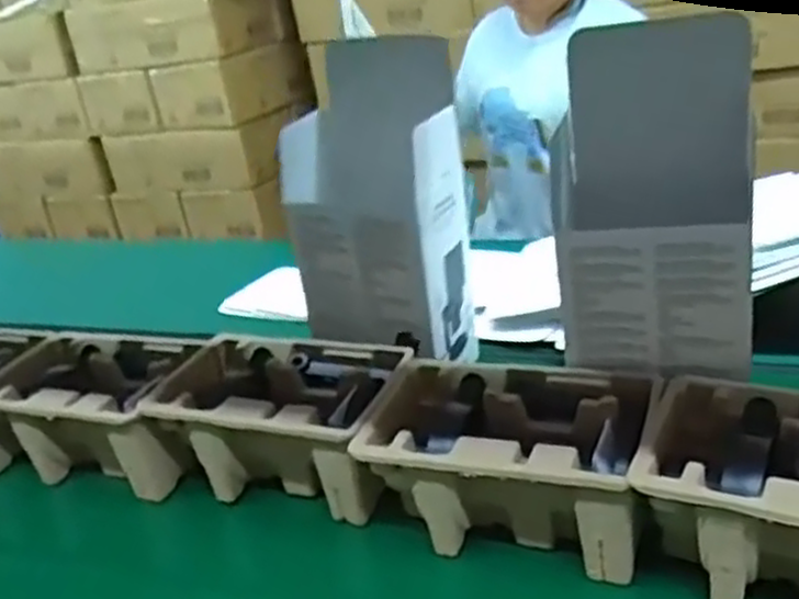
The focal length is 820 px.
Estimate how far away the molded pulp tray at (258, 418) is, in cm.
79.1
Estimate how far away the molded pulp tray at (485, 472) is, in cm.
67.9
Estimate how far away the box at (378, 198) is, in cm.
86.9
